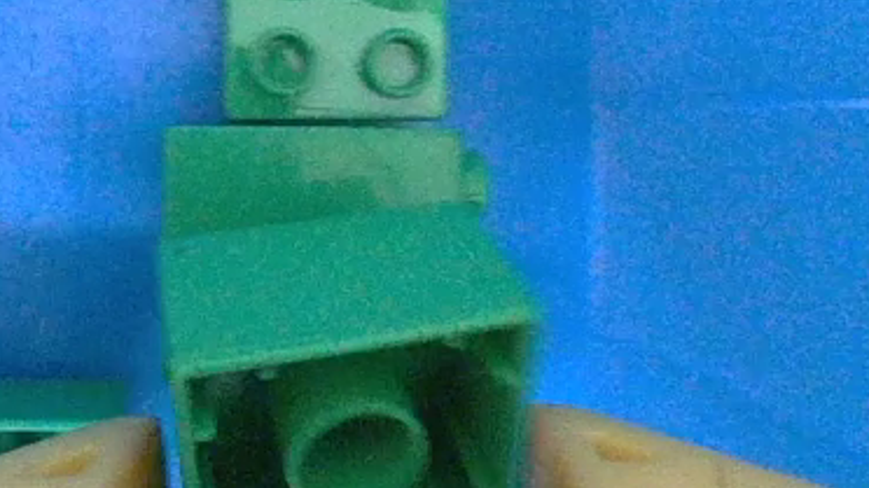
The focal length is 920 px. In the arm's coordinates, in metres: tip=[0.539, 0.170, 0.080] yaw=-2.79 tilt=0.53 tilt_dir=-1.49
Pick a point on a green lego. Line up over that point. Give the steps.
Green lego: pixel (342, 332)
Spot straight below the gripper: (343, 456)
Error right in the picture ~ -0.003 m
Error up in the picture ~ 0.016 m
Picture right, in the arm's axes = (cos(yaw), sin(yaw)) = (cos(-2.79), sin(-2.79)) = (-0.939, -0.344)
Picture up, in the arm's axes = (-sin(yaw), cos(yaw)) = (0.344, -0.939)
Move = error right * picture right + error up * picture up = -0.003 * (-0.939, -0.344) + 0.016 * (0.344, -0.939) = (0.008, -0.014) m
New position = tip + move = (0.539, 0.170) + (0.008, -0.014) = (0.547, 0.156) m
Distance to move = sqrt(0.008**2 + (-0.014)**2) = 0.016 m
Lined up already (within 0.02 m)? 0.016 < 0.02, so yes
